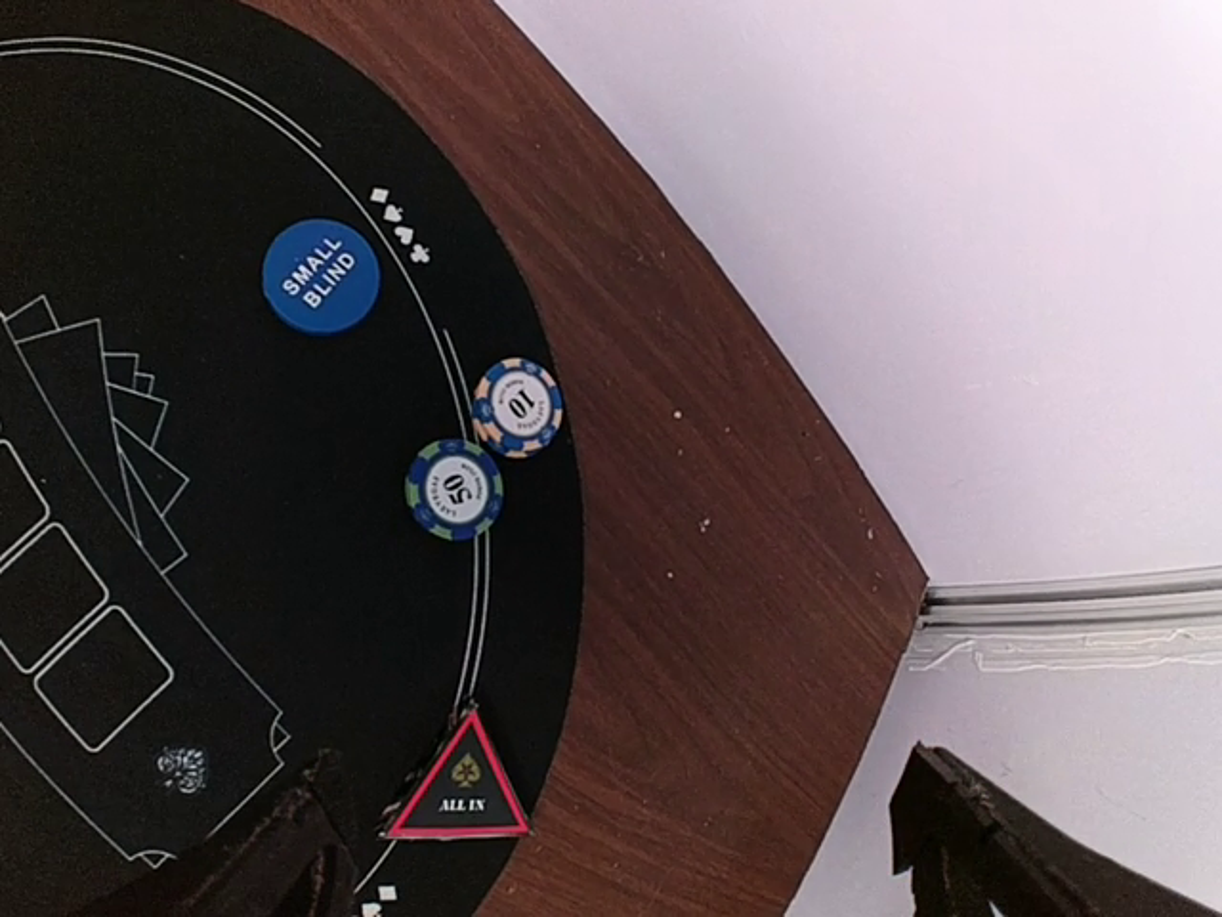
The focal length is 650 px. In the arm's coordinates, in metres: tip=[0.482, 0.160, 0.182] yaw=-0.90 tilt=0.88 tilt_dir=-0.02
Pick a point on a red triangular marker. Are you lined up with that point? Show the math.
Red triangular marker: at (464, 797)
Where the gripper would land if it went straight down: (366, 682)
Error right in the picture ≈ 0.035 m
Error up in the picture ≈ -0.047 m
Picture right, in the arm's axes = (cos(yaw), sin(yaw)) = (cos(-0.90), sin(-0.90)) = (0.622, -0.783)
Picture up, in the arm's axes = (-sin(yaw), cos(yaw)) = (0.783, 0.622)
Move = error right × picture right + error up × picture up = 0.035 × (0.622, -0.783) + (-0.047) × (0.783, 0.622) = (-0.015, -0.057) m
New position = tip + move = (0.482, 0.160) + (-0.015, -0.057) = (0.467, 0.103) m
Distance to move = √((-0.015)² + (-0.057)²) = 0.059 m
Lined up (within 0.02 m)? 0.059 ≥ 0.02, so no
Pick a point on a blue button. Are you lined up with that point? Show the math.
Blue button: at (319, 266)
Where the gripper would land if it went straight down: (366, 682)
Error right in the picture ≈ -0.032 m
Error up in the picture ≈ 0.158 m
Picture right, in the arm's axes = (cos(yaw), sin(yaw)) = (cos(-0.90), sin(-0.90)) = (0.622, -0.783)
Picture up, in the arm's axes = (-sin(yaw), cos(yaw)) = (0.783, 0.622)
Move = error right × picture right + error up × picture up = -0.032 × (0.622, -0.783) + 0.158 × (0.783, 0.622) = (0.104, 0.123) m
New position = tip + move = (0.482, 0.160) + (0.104, 0.123) = (0.586, 0.283) m
Distance to move = √(0.104² + 0.123²) = 0.161 m
Lined up (within 0.02 m)? 0.161 ≥ 0.02, so no
